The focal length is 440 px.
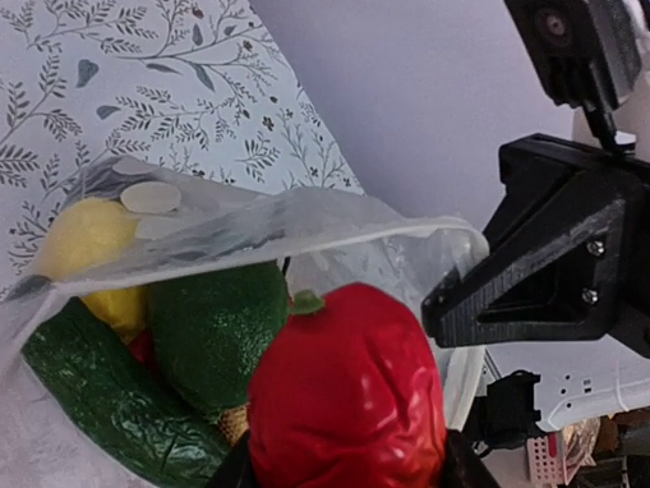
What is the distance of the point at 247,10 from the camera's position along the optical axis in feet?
1.610

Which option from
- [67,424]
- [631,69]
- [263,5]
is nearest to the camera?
[631,69]

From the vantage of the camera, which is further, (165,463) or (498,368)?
(498,368)

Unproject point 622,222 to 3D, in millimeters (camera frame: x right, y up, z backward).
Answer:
(102, 7, -125)

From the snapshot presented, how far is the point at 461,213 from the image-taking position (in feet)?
1.977

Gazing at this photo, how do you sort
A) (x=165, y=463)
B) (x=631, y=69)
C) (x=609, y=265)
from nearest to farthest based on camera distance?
(x=631, y=69), (x=609, y=265), (x=165, y=463)

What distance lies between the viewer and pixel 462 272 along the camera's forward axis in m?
0.134

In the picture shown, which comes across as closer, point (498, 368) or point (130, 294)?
point (130, 294)

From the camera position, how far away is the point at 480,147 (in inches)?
21.29

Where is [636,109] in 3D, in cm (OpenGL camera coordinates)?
(11.3, 4.9, -12.5)

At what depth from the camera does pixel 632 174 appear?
0.126 metres

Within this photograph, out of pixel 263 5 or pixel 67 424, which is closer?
pixel 67 424

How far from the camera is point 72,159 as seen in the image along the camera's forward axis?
27.8 centimetres

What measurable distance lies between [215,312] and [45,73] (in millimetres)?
258

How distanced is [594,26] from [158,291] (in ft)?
0.587

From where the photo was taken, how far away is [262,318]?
162 mm

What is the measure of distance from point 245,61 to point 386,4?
0.631 feet

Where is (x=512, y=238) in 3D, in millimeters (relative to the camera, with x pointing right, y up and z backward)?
(61, 2, -133)

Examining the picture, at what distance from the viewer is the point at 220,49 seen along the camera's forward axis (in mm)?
433

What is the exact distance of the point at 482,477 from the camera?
0.230ft

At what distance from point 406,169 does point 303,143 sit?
6.80 inches

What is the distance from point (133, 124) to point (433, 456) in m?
0.338

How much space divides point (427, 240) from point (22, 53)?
0.324 m
